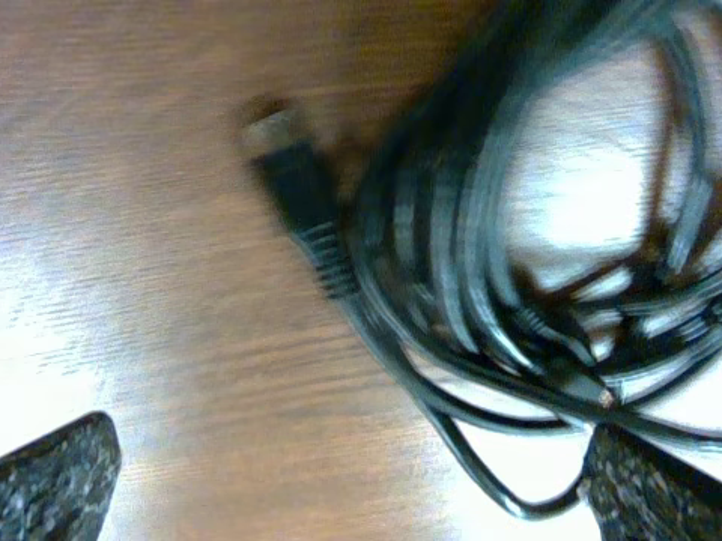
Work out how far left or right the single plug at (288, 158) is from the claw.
Left: 1.6 cm
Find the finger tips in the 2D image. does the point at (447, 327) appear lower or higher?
Higher
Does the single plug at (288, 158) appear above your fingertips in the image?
Yes
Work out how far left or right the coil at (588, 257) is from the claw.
Right: 6.8 cm
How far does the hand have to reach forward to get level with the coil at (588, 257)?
6.1 cm
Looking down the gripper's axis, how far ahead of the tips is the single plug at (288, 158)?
4.3 cm
